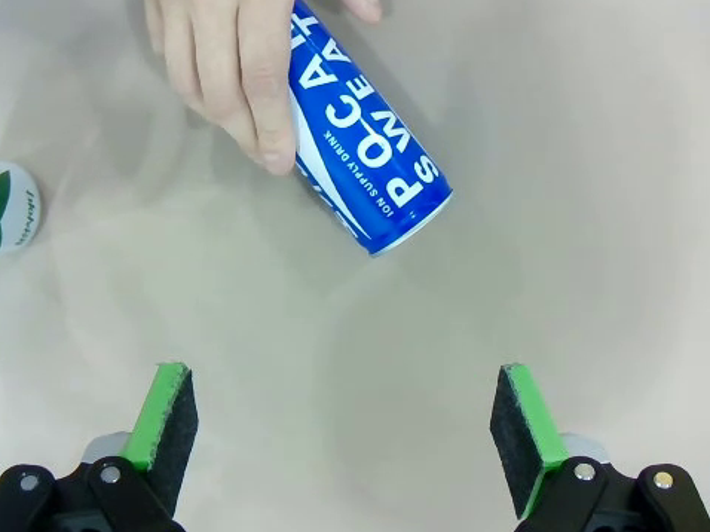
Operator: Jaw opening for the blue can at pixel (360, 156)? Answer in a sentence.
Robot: I'd say 48 millimetres.
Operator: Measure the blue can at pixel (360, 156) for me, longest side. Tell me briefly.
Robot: About 89 millimetres, I think.
